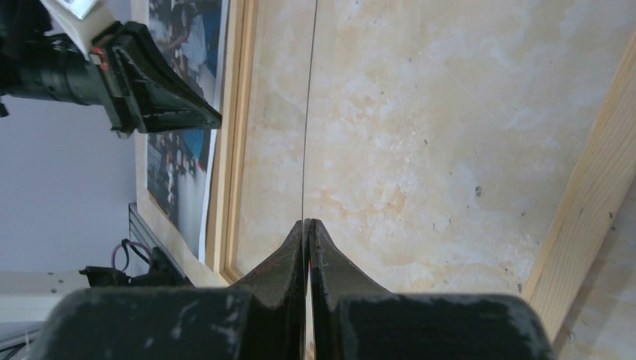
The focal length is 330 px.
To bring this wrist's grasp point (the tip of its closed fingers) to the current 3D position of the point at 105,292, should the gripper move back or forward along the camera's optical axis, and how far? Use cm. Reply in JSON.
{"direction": "back", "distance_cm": 11.5}

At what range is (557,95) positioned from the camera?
6.10 inches

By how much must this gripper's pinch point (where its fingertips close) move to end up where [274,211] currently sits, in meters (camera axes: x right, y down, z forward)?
(-0.042, 0.010, 0.194)

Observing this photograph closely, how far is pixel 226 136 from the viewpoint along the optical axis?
1.236 ft

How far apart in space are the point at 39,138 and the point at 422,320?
0.857 metres

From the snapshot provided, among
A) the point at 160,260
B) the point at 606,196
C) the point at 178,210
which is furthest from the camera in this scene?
the point at 160,260

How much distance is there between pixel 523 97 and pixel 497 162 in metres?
0.035

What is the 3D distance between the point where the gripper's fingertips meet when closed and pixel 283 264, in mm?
57

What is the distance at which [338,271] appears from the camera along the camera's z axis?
88 millimetres

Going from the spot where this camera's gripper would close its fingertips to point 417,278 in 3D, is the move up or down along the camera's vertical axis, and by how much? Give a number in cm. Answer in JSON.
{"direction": "down", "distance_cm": 4.6}

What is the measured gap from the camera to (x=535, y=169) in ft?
0.542

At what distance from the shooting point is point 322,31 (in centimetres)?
26.5

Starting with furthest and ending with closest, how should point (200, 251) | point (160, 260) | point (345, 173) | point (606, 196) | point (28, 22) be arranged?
point (160, 260) → point (200, 251) → point (28, 22) → point (345, 173) → point (606, 196)

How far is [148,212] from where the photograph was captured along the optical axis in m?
0.693

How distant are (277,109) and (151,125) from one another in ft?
0.471

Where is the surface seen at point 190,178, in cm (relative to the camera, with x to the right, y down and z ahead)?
(-19.4, -0.5, 49.1)

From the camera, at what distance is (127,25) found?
0.305m

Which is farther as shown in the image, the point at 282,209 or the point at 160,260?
the point at 160,260

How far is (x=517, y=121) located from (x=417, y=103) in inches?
2.40

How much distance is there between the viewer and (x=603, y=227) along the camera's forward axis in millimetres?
147

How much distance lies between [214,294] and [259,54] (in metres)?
0.334

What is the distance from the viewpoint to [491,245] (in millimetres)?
184

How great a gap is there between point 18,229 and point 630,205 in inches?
37.32

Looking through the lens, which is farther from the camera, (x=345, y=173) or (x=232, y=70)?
(x=232, y=70)

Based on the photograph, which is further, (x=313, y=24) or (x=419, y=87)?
(x=313, y=24)

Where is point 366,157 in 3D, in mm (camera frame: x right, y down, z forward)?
(36, -18, 245)

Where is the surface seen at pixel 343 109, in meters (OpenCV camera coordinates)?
(0.020, -0.057, 0.258)
